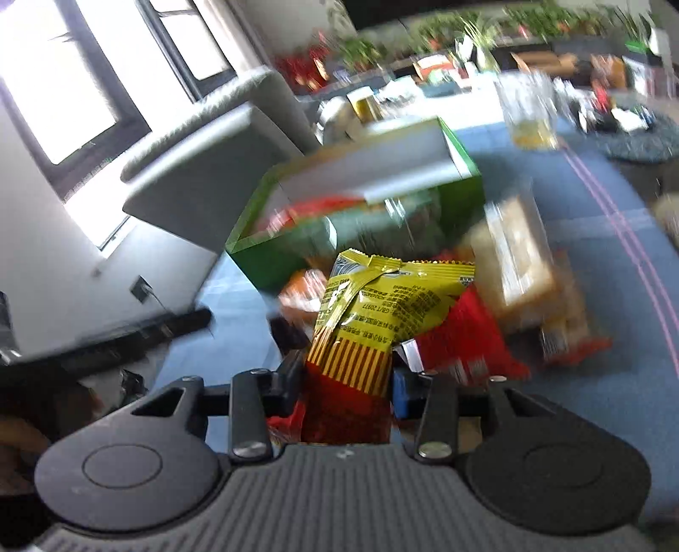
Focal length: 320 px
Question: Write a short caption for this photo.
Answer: Gripper holding a snack packet above a cluttered table

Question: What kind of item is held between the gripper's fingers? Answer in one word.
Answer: Packet

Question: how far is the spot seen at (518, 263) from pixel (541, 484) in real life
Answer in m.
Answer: It's about 0.173 m.

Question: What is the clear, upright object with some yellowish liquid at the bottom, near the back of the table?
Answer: A glass cup

